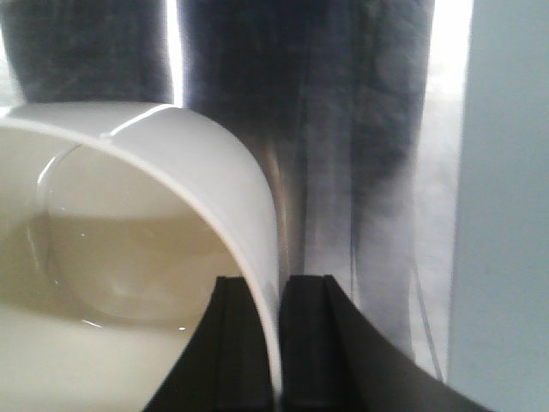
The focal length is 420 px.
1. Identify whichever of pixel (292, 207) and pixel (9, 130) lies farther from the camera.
pixel (292, 207)
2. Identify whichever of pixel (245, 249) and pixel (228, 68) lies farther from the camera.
pixel (228, 68)
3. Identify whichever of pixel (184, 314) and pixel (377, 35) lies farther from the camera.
pixel (377, 35)
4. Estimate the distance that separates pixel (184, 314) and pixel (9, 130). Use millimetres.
97 mm
